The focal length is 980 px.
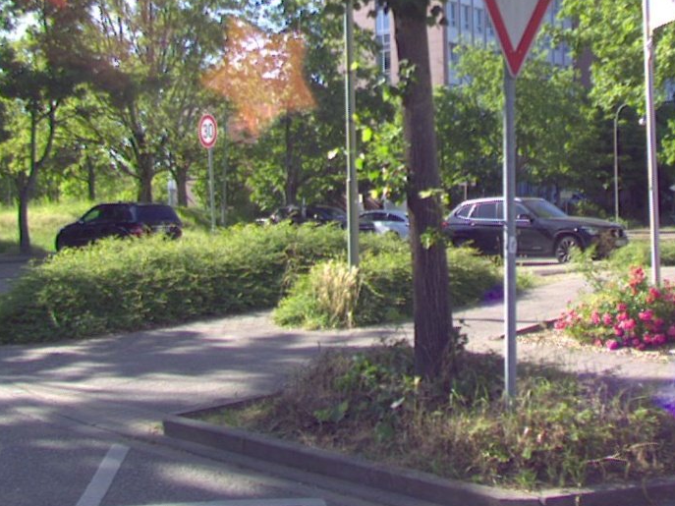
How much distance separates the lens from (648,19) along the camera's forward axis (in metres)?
20.7

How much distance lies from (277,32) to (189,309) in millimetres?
31402

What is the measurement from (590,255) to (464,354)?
1.79 m

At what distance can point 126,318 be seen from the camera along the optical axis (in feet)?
38.0

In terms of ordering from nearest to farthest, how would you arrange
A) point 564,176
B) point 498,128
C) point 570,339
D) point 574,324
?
1. point 570,339
2. point 574,324
3. point 498,128
4. point 564,176

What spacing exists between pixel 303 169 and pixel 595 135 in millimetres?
31460

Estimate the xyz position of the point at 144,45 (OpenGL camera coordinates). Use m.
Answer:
(-8.10, 8.50, -41.13)

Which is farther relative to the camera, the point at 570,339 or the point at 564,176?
the point at 564,176

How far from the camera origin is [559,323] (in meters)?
10.1

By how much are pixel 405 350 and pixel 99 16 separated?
109 ft

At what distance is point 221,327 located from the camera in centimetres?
1135

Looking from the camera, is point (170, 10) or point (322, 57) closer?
point (170, 10)

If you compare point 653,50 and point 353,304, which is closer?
point 353,304

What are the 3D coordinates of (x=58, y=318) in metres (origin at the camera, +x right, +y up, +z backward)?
(-3.13, -0.71, -11.16)

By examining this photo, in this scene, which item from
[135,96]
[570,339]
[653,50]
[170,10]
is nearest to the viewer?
[570,339]

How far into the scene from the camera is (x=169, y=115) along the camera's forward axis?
3362 cm

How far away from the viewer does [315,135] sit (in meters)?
38.8

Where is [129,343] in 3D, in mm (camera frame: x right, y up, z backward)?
(-2208, -930, -10567)

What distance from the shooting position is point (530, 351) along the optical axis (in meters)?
8.66

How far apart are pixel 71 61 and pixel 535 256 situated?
15271 millimetres

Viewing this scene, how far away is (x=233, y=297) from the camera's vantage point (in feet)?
42.1

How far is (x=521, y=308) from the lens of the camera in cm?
1159

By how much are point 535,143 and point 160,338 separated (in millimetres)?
33984
